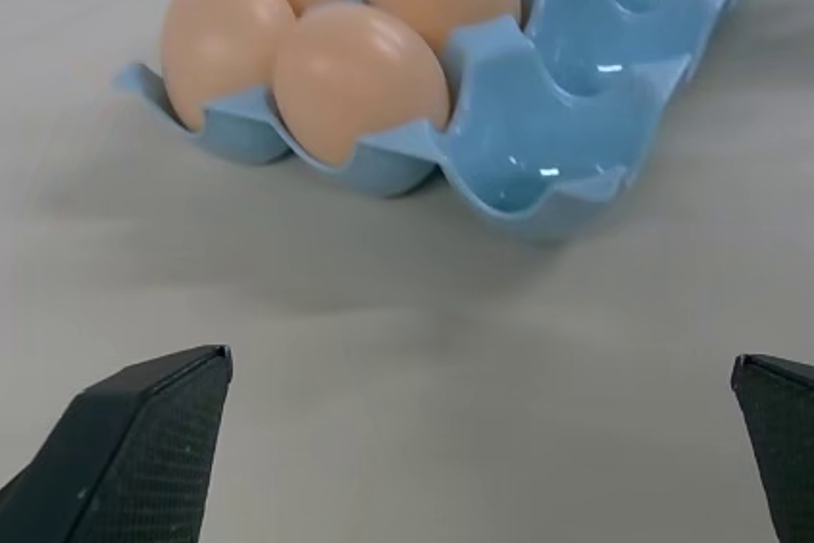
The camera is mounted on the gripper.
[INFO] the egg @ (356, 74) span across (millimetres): 41
